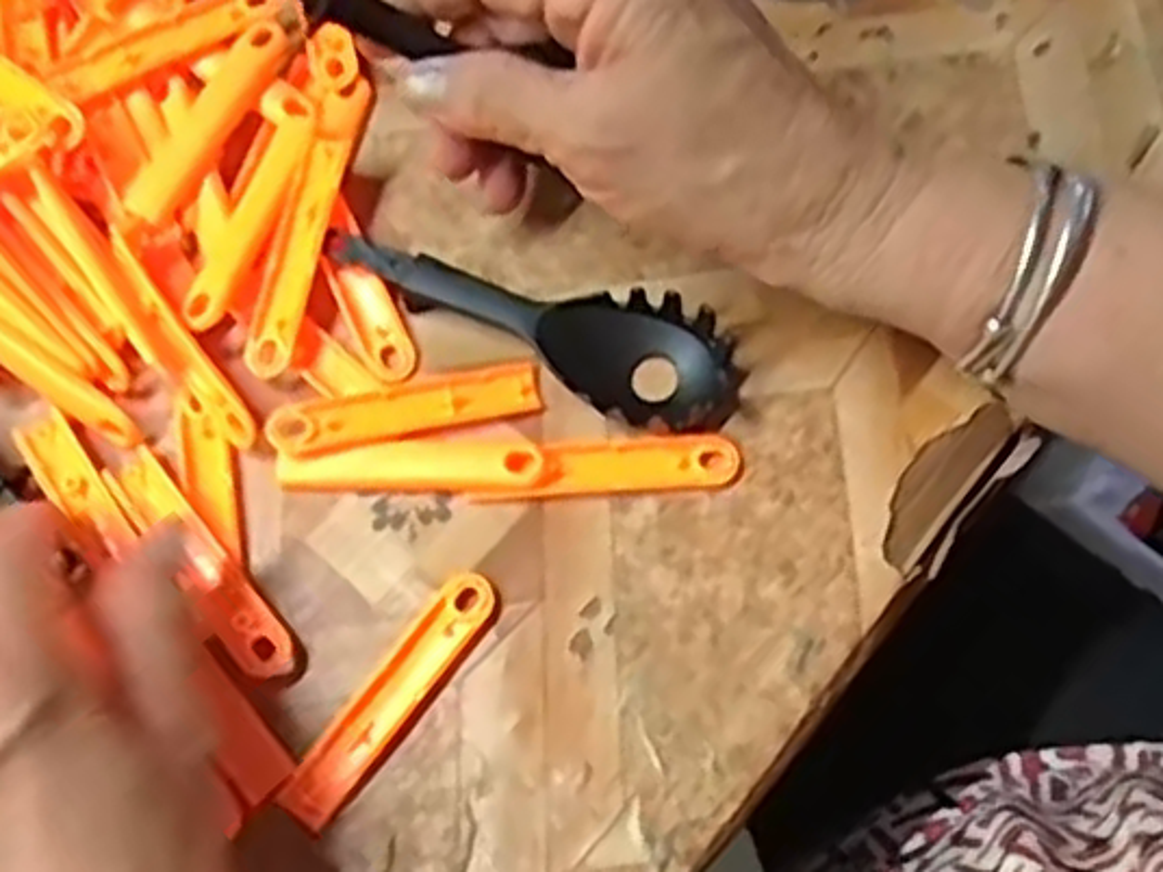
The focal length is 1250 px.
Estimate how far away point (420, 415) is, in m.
0.347
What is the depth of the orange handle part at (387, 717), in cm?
32.7
